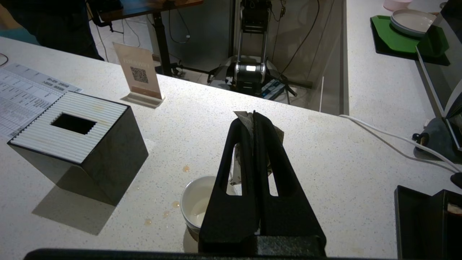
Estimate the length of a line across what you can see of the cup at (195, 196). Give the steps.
True size: about 7.9 cm
Opposite edges: (186, 224), (202, 176)
Size in the image = sqrt((202 - 186)^2 + (224 - 176)^2) = 51 px
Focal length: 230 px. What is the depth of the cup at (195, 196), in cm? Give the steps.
Distance = focal length * true size / size in the image = 230 * 7.9 / 51 = 35.6 cm
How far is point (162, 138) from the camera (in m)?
0.567
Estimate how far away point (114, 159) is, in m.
0.414
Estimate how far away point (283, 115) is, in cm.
62.6
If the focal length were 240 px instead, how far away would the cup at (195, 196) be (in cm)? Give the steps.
Distance = focal length * true size / size in the image = 240 * 7.9 / 51 = 37.2 cm
